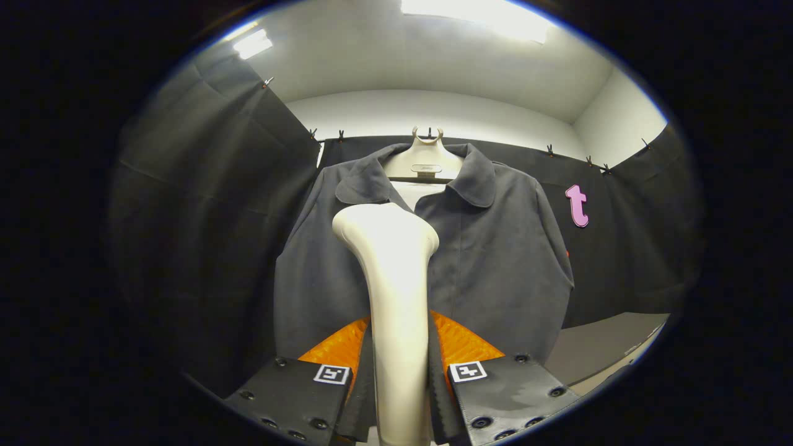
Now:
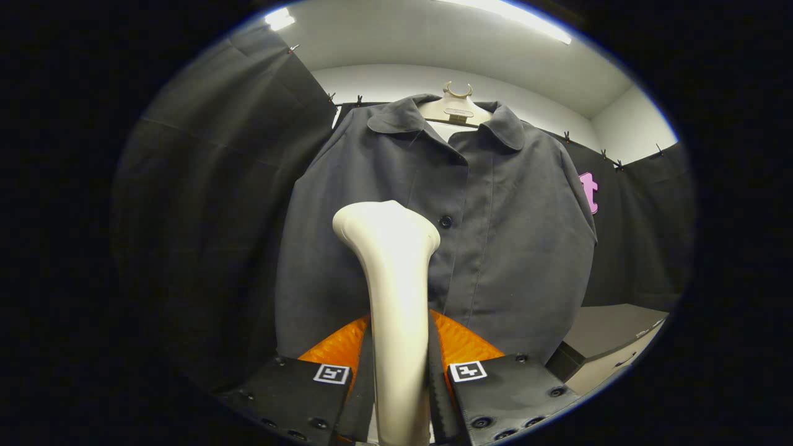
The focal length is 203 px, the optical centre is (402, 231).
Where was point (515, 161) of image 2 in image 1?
[485, 220]
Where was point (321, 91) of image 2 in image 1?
[301, 129]
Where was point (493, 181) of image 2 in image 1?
[460, 247]
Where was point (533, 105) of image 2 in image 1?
[514, 120]
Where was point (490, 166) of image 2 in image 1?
[457, 232]
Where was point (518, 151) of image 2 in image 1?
[487, 208]
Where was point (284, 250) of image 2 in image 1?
[278, 321]
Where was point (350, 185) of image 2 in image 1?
[326, 261]
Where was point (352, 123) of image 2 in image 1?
[322, 188]
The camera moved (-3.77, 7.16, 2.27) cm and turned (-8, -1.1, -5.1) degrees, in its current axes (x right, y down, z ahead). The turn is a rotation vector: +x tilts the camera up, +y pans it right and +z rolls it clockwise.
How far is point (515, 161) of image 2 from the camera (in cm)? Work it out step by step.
In image 1: (485, 220)
Lens distortion: too large to triangulate
Depth ~ 24.6 cm
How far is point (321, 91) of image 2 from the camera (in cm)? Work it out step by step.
In image 1: (301, 129)
Lens distortion: too large to triangulate
Depth ~ 89.3 cm
